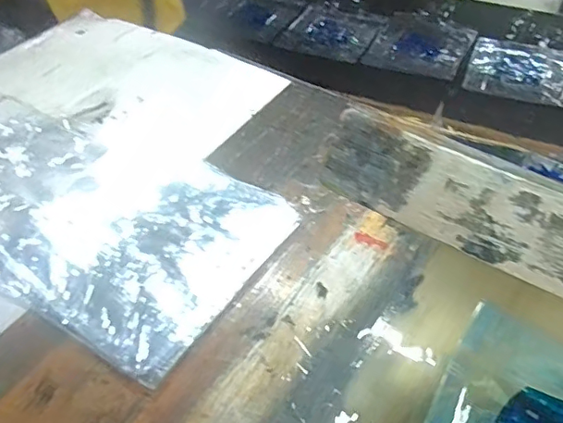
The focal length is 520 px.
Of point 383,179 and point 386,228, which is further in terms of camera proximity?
point 386,228

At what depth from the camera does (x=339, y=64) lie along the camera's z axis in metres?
1.437

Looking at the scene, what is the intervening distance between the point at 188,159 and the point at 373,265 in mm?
293

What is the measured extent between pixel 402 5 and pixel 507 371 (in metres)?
1.366

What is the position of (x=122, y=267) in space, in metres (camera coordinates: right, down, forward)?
(-0.177, 0.062, 0.600)

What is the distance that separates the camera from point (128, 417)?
0.491m

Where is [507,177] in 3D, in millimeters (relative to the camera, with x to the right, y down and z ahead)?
(86, -13, 193)

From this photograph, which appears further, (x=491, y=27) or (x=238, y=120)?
(x=491, y=27)

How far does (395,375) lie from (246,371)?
0.142 metres

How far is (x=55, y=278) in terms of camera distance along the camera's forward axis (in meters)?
0.595

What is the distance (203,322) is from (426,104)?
3.217ft

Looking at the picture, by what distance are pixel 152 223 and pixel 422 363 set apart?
1.137 ft

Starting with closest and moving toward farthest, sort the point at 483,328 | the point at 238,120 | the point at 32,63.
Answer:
1. the point at 483,328
2. the point at 238,120
3. the point at 32,63

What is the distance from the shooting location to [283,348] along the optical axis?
20.44 inches

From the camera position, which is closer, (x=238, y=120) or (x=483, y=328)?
(x=483, y=328)

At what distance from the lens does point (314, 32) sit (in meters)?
1.542

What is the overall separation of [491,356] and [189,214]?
0.372m

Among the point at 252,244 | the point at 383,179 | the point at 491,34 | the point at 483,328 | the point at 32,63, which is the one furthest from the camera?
the point at 491,34

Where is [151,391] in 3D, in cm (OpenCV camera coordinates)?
(-12.1, 16.8, 50.1)

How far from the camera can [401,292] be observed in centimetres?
54.5

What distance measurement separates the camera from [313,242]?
0.599 meters

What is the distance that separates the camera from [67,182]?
2.244ft

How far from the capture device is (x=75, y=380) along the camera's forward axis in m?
0.521
